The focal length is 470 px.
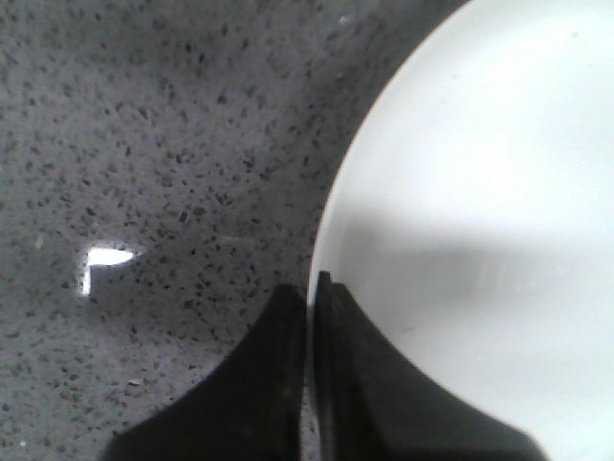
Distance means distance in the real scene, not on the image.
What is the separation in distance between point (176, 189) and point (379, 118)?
66 mm

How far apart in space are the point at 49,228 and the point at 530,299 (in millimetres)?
155

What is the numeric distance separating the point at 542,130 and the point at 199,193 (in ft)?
0.363

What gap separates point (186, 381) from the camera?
15.3cm

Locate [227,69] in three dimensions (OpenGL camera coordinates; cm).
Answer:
(-2.4, 4.2, -14.3)

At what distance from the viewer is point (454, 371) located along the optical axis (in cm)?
15.7

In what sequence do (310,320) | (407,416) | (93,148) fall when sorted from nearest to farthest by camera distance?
1. (407,416)
2. (310,320)
3. (93,148)

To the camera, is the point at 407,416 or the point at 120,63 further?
the point at 120,63

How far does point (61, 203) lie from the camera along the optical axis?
142 mm

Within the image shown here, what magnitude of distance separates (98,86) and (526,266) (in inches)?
5.75

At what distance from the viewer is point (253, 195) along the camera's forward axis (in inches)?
5.87

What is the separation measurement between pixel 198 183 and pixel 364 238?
0.054 m

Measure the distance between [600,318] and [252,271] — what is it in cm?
12.0

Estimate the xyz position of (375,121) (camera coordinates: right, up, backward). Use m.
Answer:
(0.020, 0.026, -0.142)

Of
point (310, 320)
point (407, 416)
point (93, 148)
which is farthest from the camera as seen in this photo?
point (93, 148)

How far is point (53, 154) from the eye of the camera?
0.140m

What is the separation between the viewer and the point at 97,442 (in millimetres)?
151

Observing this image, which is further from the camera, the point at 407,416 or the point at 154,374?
the point at 154,374

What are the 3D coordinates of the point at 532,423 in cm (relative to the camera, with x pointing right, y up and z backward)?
(7.8, -7.4, -16.4)

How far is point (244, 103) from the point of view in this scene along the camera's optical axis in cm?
14.5

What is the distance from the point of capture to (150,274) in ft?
0.484

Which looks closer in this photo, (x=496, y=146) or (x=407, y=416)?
(x=407, y=416)

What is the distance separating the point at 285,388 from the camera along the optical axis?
0.233 ft
